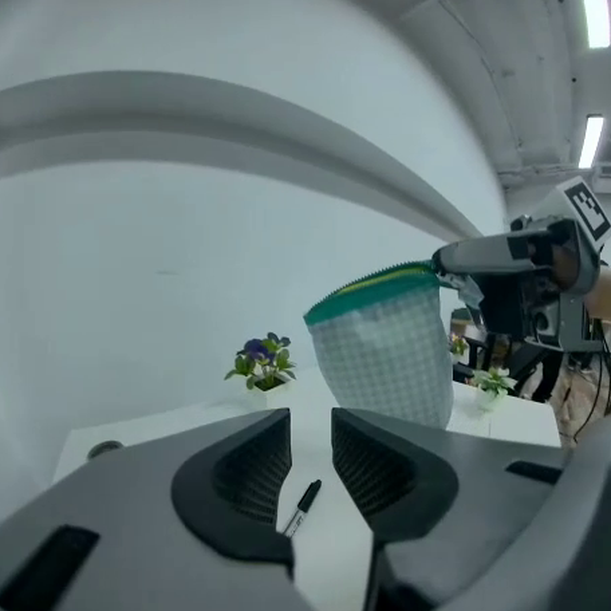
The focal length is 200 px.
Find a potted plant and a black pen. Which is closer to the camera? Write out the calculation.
Potted plant: pixel (264, 365), depth ≈ 34.8 cm
Black pen: pixel (315, 485), depth ≈ 21.2 cm
Depths: 21.2 < 34.8
Closer: black pen
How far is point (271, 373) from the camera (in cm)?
35.7
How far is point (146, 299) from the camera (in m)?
0.41
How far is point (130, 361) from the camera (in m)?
0.39
